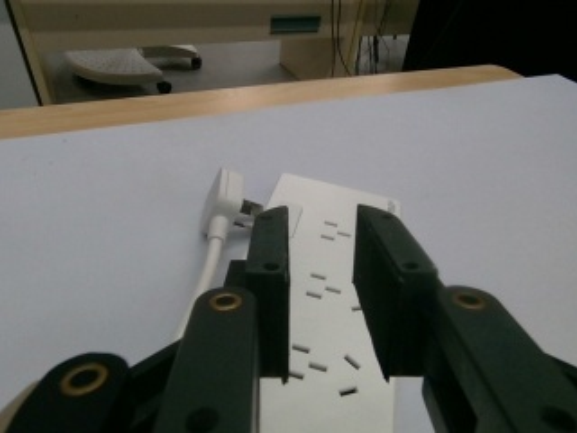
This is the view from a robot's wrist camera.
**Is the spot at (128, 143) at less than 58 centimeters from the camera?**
Yes.

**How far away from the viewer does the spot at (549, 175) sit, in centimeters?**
I'd say 36.9 centimeters.

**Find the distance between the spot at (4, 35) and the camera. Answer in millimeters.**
I'd estimate 1090 millimeters.

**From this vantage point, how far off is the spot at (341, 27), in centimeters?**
The depth is 156.2 centimeters.

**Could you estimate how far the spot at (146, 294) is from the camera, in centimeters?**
Estimated at 21.4 centimeters.

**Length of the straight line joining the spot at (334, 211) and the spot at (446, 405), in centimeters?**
Just about 18.6 centimeters.

